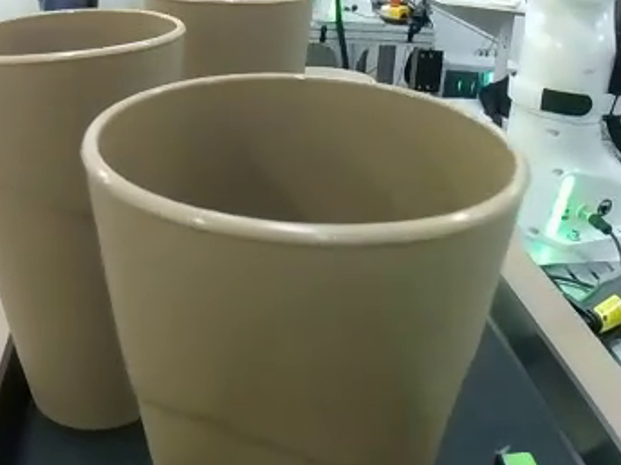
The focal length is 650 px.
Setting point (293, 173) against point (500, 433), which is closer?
point (293, 173)

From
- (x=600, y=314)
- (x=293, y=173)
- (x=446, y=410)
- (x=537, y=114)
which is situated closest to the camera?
(x=446, y=410)

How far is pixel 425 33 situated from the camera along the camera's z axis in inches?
83.66

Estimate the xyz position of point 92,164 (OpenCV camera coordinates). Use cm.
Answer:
(-3.7, -1.2, 10.6)

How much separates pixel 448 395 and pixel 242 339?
0.153 feet

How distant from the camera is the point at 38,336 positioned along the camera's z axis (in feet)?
0.752

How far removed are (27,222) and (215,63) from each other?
0.401ft

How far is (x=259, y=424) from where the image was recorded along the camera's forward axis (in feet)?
0.357

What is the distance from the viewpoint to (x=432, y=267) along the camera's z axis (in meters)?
0.098

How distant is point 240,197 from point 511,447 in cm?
17.2

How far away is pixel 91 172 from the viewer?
0.106m

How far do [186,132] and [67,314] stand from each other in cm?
10.1

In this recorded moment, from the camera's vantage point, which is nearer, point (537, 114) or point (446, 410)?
point (446, 410)

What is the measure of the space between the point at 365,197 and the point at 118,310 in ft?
0.249

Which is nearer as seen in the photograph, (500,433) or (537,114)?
(500,433)

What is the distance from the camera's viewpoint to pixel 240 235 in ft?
0.299

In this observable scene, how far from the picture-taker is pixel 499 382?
302 millimetres

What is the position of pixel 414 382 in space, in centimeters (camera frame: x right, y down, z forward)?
(1.8, 2.6, 10.9)

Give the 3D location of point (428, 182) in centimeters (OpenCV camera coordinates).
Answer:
(2.9, -1.2, 15.7)

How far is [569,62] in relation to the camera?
65.2cm

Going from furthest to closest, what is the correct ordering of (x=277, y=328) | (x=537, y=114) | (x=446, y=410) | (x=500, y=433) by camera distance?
1. (x=537, y=114)
2. (x=500, y=433)
3. (x=446, y=410)
4. (x=277, y=328)

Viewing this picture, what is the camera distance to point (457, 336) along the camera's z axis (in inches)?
4.37

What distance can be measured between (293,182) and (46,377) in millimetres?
141
